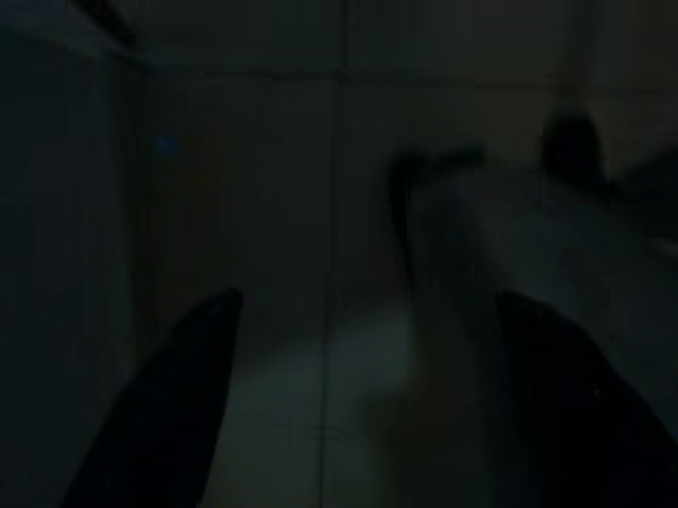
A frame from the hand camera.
distance from camera to pixel (344, 330)? Measure in cm. Just the number. 67.3
Taking 40 centimetres as the threshold, is pixel (367, 116) beyond it from the camera? yes
Camera distance of pixel (318, 249)? Measure in cm. Just the number. 62.3
Quick one: depth of pixel (402, 161)? Measure in cm. Just the number. 57.4
How far back from the lens is pixel (333, 76)? Measure in cm. Just the number. 54.1
Camera distance of pixel (345, 89)? Measure in cm. Just the number. 54.6
Is pixel (337, 196) out past 150 centimetres from the camera? no
